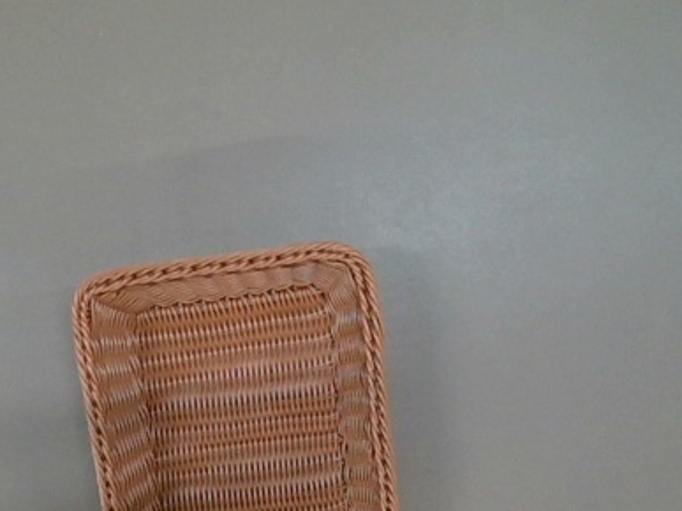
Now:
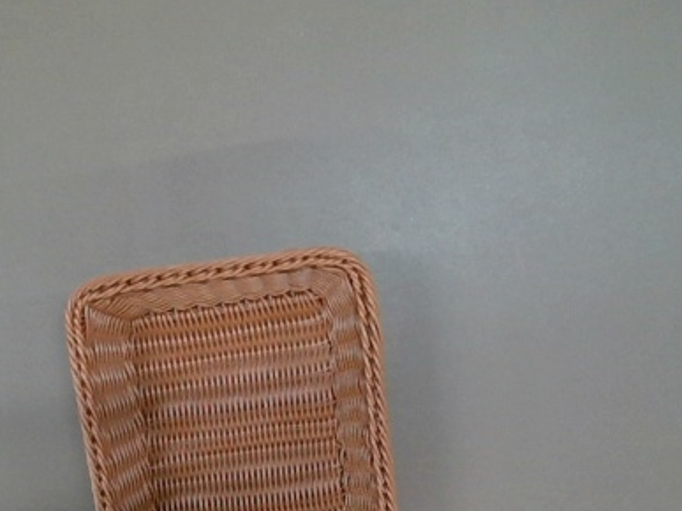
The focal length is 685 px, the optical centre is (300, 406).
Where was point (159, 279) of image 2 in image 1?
[164, 273]
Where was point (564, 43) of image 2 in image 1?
[564, 42]
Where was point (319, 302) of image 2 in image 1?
[322, 296]
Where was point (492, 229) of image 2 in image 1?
[492, 226]
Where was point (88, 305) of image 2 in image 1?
[95, 298]
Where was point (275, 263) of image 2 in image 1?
[279, 257]
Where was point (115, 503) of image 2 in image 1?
[120, 493]
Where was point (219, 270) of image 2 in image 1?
[223, 264]
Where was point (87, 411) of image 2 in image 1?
[92, 403]
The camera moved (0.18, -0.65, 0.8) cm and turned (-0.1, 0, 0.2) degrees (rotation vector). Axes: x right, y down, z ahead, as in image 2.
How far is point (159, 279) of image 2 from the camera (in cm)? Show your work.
In image 1: (164, 273)
Lens distortion: small
Corrected for the turn = (164, 273) rotated by (0.1, 0, -0.2) degrees = (163, 272)
Disparity in y = 272 - 279 = -7 px, too small to triangulate
Depth ≈ 53.3 cm
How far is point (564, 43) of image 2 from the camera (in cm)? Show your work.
In image 1: (564, 42)
Lens distortion: small
Corrected for the turn = (564, 42) rotated by (0.1, 0, -0.2) degrees = (563, 40)
Disparity in y = 40 - 43 = -3 px, too small to triangulate
Depth ≈ 54.7 cm
